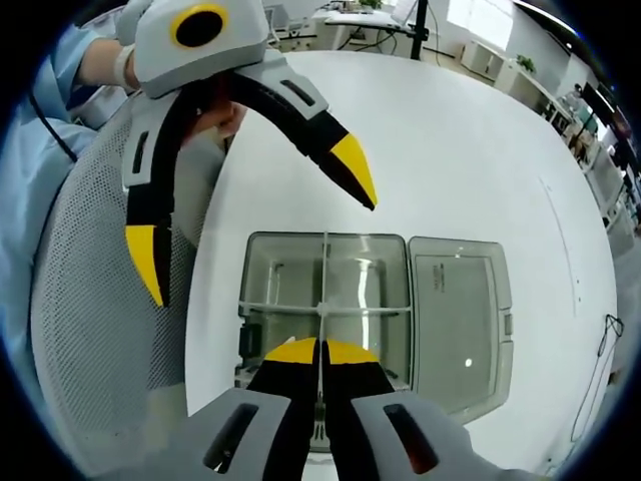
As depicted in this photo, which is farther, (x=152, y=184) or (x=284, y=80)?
(x=284, y=80)

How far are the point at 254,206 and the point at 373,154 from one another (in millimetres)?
155

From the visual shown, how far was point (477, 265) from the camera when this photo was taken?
15.6 centimetres

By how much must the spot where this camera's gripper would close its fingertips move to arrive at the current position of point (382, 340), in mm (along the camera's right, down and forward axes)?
(47, 19, 36)

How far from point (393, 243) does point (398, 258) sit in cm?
1.3

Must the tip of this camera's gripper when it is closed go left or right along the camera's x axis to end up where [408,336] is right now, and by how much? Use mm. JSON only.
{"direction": "right", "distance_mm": 56}

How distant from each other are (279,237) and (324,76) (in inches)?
15.54

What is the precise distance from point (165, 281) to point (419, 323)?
173 millimetres

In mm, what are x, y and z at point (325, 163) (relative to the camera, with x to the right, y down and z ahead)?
(2, -50, 125)

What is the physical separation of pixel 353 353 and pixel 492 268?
6.43 inches

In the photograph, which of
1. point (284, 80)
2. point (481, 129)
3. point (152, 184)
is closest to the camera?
point (152, 184)

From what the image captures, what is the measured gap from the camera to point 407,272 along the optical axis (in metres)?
0.143

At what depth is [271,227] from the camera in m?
0.207

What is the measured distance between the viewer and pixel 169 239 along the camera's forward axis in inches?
4.07

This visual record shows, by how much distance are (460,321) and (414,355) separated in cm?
5.7

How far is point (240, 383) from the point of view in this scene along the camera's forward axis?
11.3 cm

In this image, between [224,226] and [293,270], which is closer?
[293,270]

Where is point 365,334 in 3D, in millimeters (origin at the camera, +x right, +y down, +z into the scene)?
(37, 75, 164)

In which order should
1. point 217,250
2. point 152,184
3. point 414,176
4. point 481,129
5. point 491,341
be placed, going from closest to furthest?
point 152,184
point 491,341
point 217,250
point 414,176
point 481,129

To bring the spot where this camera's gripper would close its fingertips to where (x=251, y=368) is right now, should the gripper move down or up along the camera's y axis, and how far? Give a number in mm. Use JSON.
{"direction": "down", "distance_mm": 21}

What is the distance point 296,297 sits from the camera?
0.179 meters

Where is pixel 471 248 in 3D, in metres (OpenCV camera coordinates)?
(0.136, 0.003, 0.158)

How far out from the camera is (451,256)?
16.0 cm

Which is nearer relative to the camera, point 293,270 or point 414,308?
point 414,308

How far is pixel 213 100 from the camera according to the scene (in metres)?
0.112

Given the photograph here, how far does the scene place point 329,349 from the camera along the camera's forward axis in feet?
0.320

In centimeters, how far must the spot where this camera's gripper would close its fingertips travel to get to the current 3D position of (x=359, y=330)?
5.0
